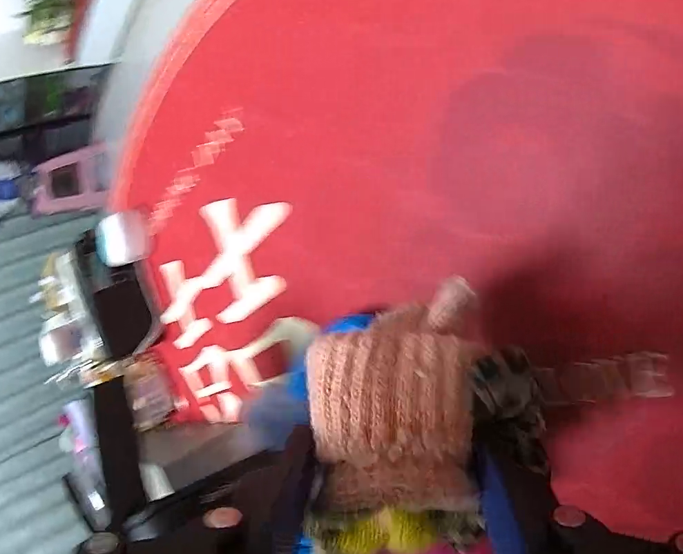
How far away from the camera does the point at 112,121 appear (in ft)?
5.97

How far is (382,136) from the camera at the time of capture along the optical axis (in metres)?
0.19

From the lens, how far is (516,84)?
0.463 ft

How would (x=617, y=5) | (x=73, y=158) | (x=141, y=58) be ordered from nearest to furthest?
(x=617, y=5) → (x=141, y=58) → (x=73, y=158)

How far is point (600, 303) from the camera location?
136 mm

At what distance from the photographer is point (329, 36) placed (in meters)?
0.20

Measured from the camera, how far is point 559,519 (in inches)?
2.65

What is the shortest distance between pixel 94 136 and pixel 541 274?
8.481 feet

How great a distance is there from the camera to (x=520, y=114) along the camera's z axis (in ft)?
0.47

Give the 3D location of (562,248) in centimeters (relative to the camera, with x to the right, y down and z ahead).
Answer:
(8.2, -1.3, 14.4)

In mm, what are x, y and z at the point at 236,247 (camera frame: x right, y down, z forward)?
(-79, -23, 313)

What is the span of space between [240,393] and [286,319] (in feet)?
0.42

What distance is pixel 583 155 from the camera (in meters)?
0.13

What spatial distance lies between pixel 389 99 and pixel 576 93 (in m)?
0.09

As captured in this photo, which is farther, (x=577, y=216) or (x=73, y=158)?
(x=73, y=158)

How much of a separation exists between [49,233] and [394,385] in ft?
8.79

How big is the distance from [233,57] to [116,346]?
1.151 feet

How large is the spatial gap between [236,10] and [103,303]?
36.2 cm

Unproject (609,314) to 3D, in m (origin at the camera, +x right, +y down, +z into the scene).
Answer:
(0.098, 0.012, 0.134)

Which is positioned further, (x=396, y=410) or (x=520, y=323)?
(x=520, y=323)

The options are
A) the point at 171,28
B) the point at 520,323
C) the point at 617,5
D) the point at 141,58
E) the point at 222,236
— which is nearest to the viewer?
the point at 617,5

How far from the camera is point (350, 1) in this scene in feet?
0.61

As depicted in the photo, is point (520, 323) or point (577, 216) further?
point (520, 323)
